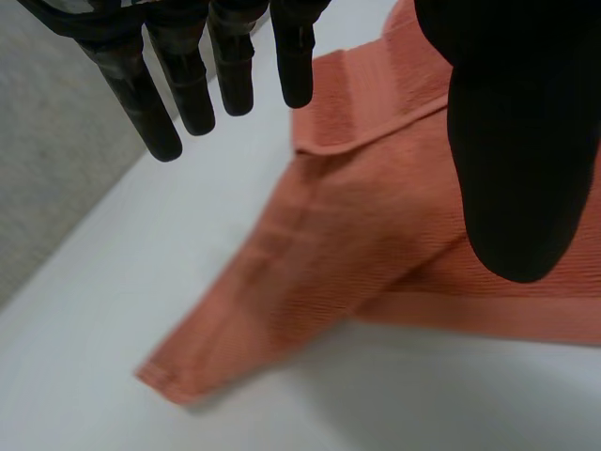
Prompt: Which one is closer up, the spot at pixel <68, 380> or the spot at pixel <106, 192>? Return JSON.
Response: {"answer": "spot at pixel <68, 380>"}

Prompt: Judging from the image, how far is the spot at pixel <272, 112> from the spot at pixel <68, 380>? Measure in millimeters. Return JSON.
Response: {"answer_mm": 305}

Prompt: Looking at this photo, is the spot at pixel <95, 92> farther from the camera than the spot at pixel <272, 112>? Return JSON.
Response: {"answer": true}

